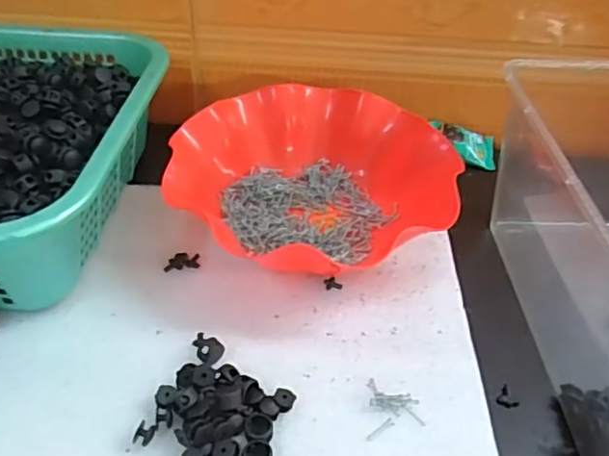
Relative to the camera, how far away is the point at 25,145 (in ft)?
1.39

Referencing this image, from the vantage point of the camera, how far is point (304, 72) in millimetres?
599

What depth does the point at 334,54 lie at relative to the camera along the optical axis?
23.03 inches

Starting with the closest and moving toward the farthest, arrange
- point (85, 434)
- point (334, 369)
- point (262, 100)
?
point (85, 434)
point (334, 369)
point (262, 100)

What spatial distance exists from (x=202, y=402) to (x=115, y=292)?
13.1cm

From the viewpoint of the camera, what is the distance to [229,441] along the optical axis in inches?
13.57

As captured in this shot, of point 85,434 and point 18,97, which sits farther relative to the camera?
point 18,97

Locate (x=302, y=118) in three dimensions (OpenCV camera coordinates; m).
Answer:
(-0.002, -0.103, 0.556)

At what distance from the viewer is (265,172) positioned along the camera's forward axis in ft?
1.75

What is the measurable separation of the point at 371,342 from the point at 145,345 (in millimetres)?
157

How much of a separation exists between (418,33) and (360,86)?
3.02 inches

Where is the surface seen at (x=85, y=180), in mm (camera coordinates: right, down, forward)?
(-141, -31, 378)

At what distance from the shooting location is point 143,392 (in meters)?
0.38

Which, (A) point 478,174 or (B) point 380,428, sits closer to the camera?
(B) point 380,428

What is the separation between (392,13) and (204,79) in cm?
19.8

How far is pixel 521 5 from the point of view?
1.788 feet

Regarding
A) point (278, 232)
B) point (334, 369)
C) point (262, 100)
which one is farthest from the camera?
point (262, 100)

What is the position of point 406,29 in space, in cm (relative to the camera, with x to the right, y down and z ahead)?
(9.7, -18.9, 56.1)

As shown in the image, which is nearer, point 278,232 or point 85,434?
point 85,434

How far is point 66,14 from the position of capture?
565 millimetres

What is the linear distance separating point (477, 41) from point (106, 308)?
0.42 metres

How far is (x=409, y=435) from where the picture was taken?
36.2cm

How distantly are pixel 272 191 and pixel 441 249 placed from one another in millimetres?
153
